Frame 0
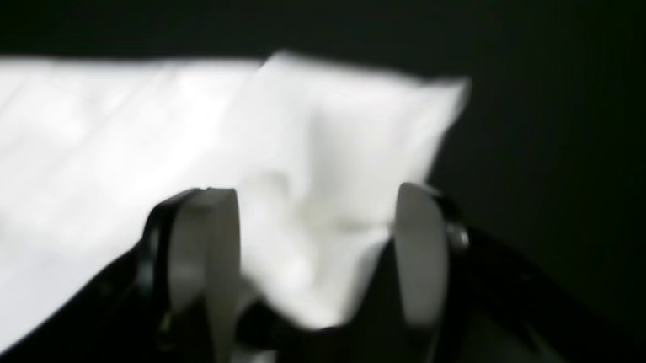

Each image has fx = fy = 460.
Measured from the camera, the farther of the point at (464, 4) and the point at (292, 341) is the point at (464, 4).
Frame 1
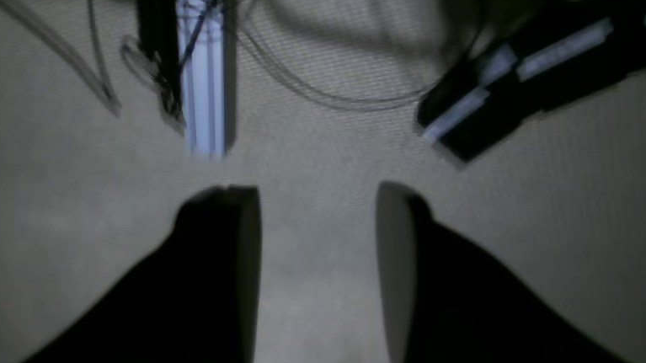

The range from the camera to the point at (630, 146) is 50.8 centimetres.
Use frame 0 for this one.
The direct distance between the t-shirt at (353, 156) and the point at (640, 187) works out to 17.0 centimetres.
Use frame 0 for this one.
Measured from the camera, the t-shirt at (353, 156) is 24.5 centimetres away.
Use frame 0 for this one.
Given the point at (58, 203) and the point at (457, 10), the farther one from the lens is the point at (457, 10).
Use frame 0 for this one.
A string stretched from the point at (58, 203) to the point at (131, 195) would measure 3.2 centimetres.
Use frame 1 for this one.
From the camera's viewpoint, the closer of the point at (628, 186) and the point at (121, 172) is the point at (628, 186).
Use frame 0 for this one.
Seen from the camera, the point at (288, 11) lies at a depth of 24.5 centimetres.
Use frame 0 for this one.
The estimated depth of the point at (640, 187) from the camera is 27.0 centimetres.
